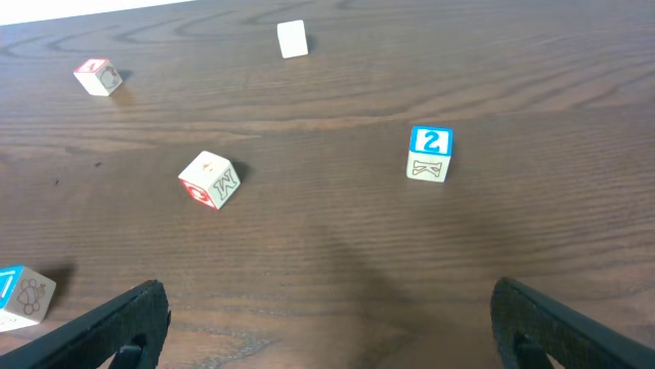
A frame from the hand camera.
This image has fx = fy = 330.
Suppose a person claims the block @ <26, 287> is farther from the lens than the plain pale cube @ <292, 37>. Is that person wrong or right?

Wrong.

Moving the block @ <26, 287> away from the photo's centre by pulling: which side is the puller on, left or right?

Left.

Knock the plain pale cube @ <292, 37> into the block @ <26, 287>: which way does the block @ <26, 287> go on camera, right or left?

Left.

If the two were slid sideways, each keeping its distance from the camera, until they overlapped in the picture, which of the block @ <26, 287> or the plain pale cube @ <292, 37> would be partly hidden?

The plain pale cube.

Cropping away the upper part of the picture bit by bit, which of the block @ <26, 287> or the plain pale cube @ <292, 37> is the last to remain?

The block.

